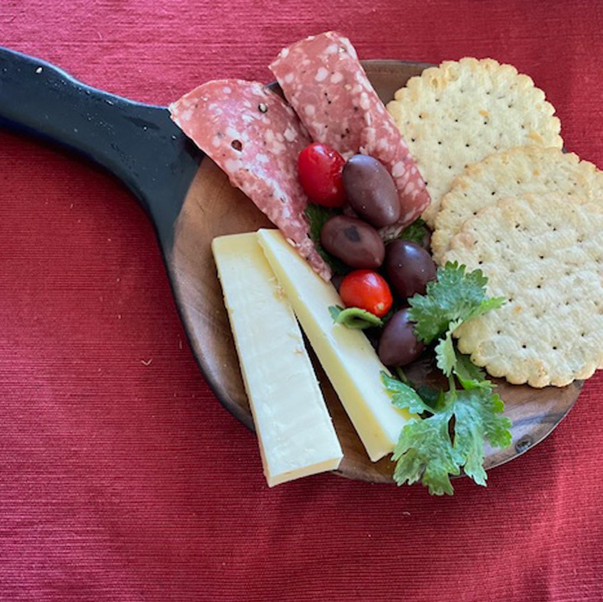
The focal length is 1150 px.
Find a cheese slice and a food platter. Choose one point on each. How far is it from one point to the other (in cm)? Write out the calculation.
Cheese slice: at (275, 366), depth ~ 41.0 cm
Food platter: at (216, 331), depth ~ 42.1 cm
Offset across the image ~ 2.5 cm
Depth offset = 42.1 - 41.0 = 1.1 cm
Straight-line distance = sqrt(offset across the image**2 + depth offset**2) = sqrt(2.5**2 + 1.1**2) = 2.7 cm
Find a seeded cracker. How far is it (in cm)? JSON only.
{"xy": [469, 118], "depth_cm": 45.9}
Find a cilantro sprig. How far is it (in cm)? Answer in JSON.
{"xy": [455, 405], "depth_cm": 40.6}
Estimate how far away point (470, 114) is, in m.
0.459
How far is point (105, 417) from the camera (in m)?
0.426
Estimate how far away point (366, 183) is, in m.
0.419
